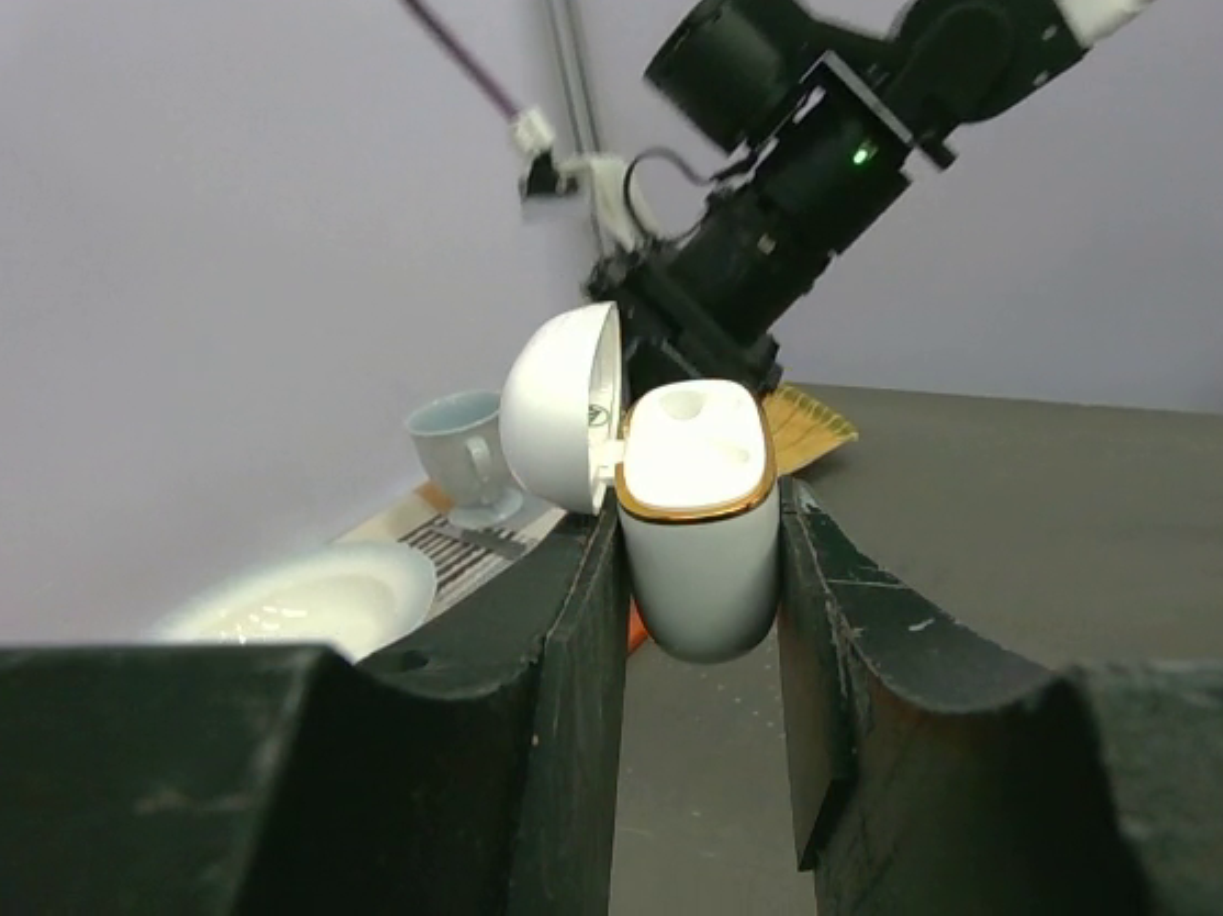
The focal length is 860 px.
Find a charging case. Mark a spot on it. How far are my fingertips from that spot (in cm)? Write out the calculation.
Where the fingertips would meet: pixel (704, 501), depth: about 14.9 cm
Charging case: pixel (683, 460), depth: about 12.1 cm
Ahead = object depth - fingertip depth = 12.1 - 14.9 = -2.8 cm
Right of the fingertips: about -0.3 cm
Down from the fingertips: about -0.9 cm
Distance = sqrt(ahead^2 + right^2 + down^2) = sqrt((-2.8)^2 + (-0.3)^2 + (-0.9)^2) = 3.0 cm
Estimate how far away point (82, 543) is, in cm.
61.2
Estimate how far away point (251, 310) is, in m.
0.701
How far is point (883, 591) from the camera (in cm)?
9.5
